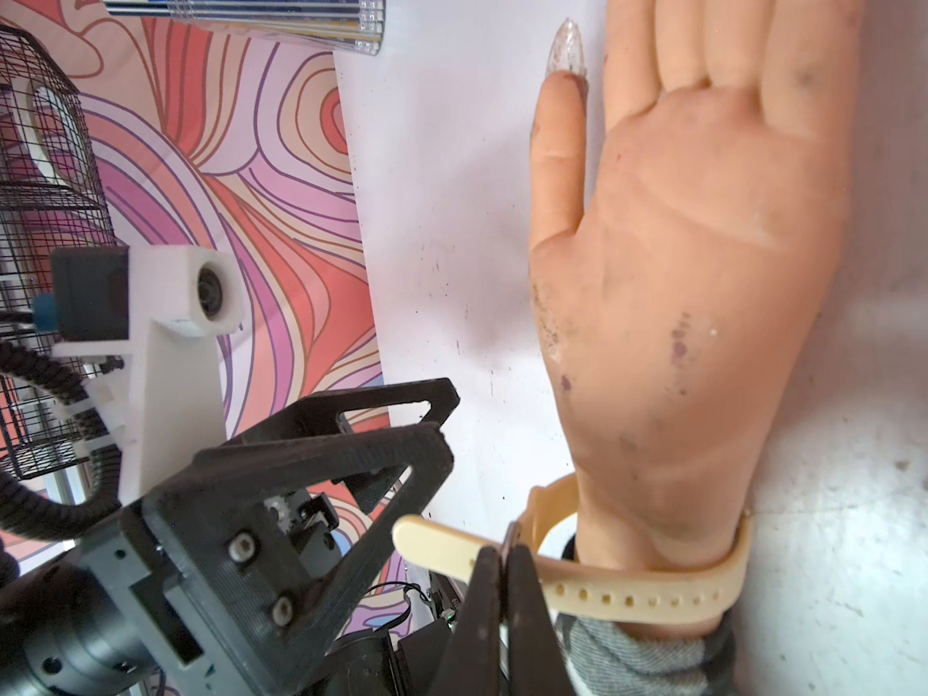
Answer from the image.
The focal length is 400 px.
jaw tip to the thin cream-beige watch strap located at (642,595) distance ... 3.4 cm
